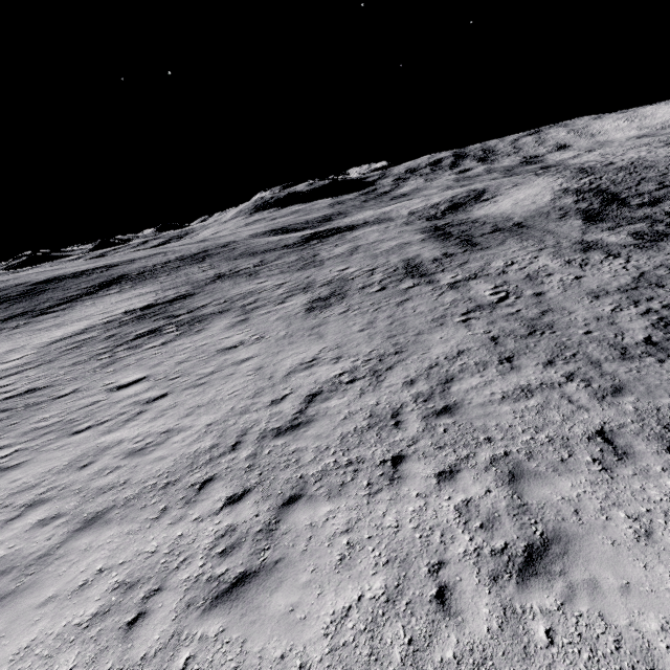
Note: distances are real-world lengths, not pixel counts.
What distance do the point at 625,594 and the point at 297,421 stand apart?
22.6 feet

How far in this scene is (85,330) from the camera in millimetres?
27219

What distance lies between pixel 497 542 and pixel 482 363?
6602 millimetres

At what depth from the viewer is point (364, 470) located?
267 inches

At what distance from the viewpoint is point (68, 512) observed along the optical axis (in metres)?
7.11

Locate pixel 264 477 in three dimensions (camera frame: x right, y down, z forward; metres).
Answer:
(-1.49, 3.02, 7.09)

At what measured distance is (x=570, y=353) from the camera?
34.0ft

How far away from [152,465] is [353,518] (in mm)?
5509

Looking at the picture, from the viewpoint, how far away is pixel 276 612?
433 cm

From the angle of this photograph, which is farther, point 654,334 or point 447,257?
point 447,257

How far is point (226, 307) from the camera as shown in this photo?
83.8ft

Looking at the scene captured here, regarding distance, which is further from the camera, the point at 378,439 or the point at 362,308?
the point at 362,308

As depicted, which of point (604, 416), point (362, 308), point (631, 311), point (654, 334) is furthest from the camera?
point (362, 308)

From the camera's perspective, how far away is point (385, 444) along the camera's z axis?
7500mm

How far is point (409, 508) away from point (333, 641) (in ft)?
7.48

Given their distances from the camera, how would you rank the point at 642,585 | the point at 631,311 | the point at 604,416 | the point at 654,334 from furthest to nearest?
1. the point at 631,311
2. the point at 654,334
3. the point at 604,416
4. the point at 642,585

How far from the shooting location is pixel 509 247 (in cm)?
2611

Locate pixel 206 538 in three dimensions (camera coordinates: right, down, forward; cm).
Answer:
(-220, 350, 576)

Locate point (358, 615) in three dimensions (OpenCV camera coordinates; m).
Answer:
(0.29, 3.47, 4.15)

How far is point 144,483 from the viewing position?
301 inches

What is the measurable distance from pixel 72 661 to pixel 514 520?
622 cm

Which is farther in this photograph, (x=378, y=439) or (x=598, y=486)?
(x=378, y=439)

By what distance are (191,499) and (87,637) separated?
2.48m
